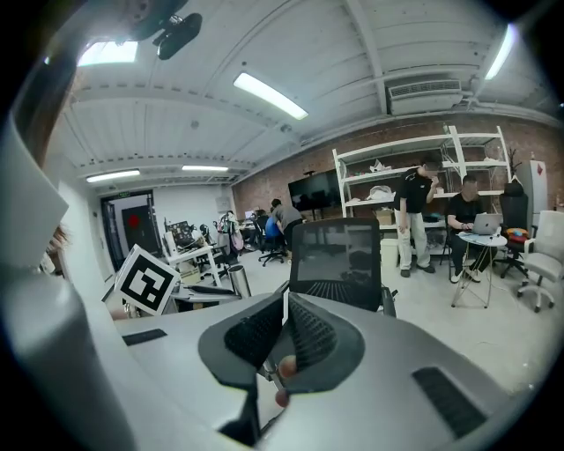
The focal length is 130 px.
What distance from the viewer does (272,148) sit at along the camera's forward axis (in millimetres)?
3601

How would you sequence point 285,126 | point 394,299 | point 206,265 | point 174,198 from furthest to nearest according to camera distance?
1. point 174,198
2. point 206,265
3. point 285,126
4. point 394,299

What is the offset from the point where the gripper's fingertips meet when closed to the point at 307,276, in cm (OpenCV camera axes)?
(13.4, 21.4, 63.8)

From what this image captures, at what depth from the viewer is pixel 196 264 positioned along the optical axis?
2.52 meters

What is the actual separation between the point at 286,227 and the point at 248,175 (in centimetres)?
333.5

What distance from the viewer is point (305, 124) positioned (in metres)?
2.56

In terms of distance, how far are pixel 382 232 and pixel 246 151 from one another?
13.363 feet

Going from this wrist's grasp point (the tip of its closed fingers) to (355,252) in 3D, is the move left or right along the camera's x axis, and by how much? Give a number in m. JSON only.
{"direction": "right", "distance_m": 0.361}

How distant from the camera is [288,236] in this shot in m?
2.47

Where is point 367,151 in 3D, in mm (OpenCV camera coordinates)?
(1373, -1326, 1846)

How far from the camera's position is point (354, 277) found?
61.2 centimetres

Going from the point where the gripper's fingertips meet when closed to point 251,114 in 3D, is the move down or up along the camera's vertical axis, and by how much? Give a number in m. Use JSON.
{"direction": "up", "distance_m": 2.159}

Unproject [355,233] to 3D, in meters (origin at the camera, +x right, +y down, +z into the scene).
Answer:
(0.361, 0.020, 0.649)

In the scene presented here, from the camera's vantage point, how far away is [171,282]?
13.5 cm

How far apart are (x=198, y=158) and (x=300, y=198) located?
3147 mm

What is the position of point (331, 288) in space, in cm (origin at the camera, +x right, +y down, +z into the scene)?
(25.0, 31.9, 67.7)

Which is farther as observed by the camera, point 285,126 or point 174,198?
point 174,198

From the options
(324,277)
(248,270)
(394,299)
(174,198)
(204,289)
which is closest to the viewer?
(204,289)

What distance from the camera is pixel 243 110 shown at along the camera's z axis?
1.81 meters

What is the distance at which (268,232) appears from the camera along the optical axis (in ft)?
9.46

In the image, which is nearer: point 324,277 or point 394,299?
point 324,277

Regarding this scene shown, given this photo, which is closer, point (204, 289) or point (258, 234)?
point (204, 289)

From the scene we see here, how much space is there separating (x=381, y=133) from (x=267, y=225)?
3139mm

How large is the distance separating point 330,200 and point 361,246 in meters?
2.20

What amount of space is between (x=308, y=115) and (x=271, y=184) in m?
2.30

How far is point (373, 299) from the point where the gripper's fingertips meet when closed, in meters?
0.67

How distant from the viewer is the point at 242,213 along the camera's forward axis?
5.47 meters
